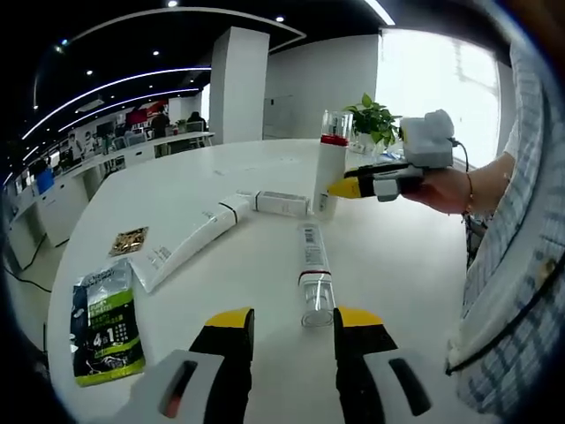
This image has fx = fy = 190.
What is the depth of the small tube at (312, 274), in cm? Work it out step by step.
True size ≈ 2.7 cm
Edge pixels: (299, 276), (330, 273)
Size in pixels = √((330 − 299)² + (276 − 273)²) = 31 px
Distance = focal length × true size / size in pixels = 190 × 2.7 / 31 = 16.5 cm
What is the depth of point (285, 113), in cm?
288.7
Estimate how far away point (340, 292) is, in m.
0.171
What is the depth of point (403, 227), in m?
0.287
